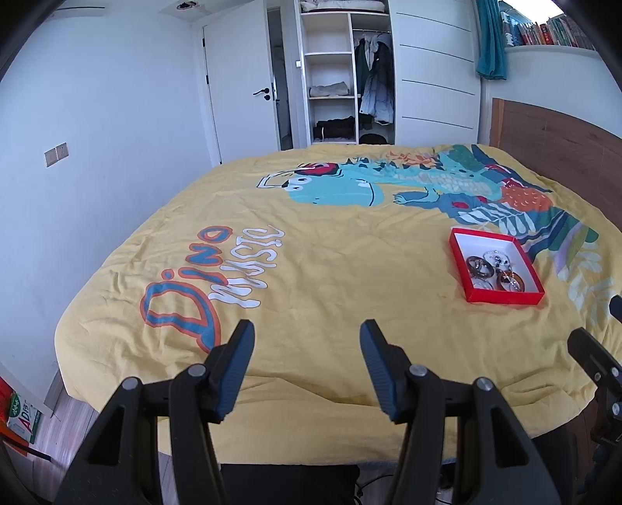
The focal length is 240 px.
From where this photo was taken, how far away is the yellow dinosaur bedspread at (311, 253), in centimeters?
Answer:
52.1 cm
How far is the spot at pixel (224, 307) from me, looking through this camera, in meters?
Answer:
0.396 m
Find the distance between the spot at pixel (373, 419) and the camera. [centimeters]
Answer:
20.3 cm
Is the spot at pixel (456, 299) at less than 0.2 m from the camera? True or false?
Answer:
False
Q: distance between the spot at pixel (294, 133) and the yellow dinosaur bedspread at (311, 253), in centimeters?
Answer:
186.8 cm
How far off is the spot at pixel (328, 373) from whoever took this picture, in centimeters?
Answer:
29.3 cm
